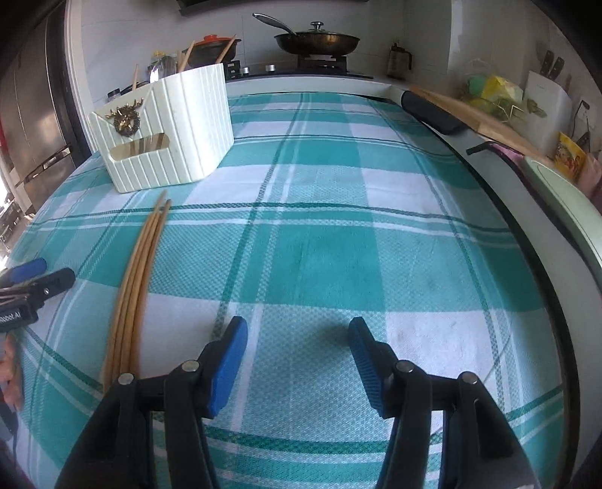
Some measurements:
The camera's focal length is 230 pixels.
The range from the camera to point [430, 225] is 6.8 inches.
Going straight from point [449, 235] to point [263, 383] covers 7.1 inches.
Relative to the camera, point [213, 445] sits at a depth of 3.2 inches.
